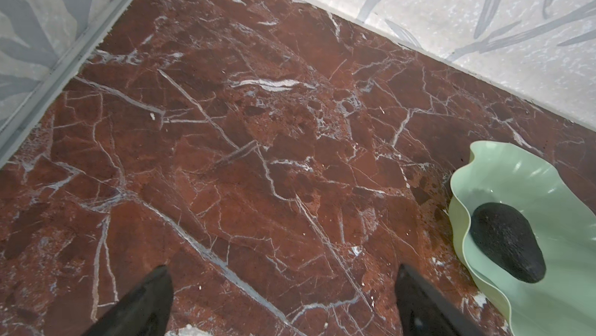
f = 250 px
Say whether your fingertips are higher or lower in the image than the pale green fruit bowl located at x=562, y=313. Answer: higher
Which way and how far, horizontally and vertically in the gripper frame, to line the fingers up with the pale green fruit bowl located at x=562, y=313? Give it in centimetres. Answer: 32.8 cm right, 21.7 cm down
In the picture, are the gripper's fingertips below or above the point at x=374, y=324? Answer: above
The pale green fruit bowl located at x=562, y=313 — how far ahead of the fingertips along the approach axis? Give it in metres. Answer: 0.110 m
